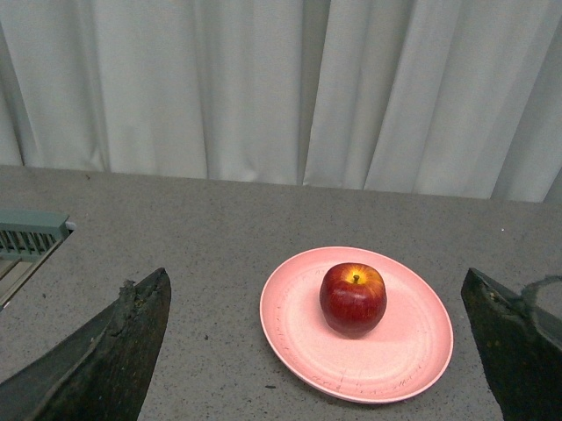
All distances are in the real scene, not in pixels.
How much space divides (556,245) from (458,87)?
325 mm

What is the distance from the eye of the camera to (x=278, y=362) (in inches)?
15.21

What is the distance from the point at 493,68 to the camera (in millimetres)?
588

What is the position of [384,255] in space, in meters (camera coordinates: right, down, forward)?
(0.165, 0.063, 0.555)

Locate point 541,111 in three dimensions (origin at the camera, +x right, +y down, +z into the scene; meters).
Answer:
(0.482, -0.192, 0.641)

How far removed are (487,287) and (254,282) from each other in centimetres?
41.7

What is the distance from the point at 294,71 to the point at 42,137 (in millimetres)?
526

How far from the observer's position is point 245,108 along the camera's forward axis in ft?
2.138

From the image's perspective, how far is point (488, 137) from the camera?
2.138 ft

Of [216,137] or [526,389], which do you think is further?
[216,137]

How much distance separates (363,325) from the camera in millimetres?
384

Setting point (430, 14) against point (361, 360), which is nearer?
point (361, 360)

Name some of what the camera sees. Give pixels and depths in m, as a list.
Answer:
- grey vented fixture (25, 236): 0.604 m
- plate (413, 352): 0.399 m
- apple (354, 299): 0.378 m

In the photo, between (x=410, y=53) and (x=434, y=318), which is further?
(x=410, y=53)

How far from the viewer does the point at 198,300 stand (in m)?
0.457

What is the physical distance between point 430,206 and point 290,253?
32.7 cm

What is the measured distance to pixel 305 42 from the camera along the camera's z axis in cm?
59.4

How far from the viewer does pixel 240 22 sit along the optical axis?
0.571 m
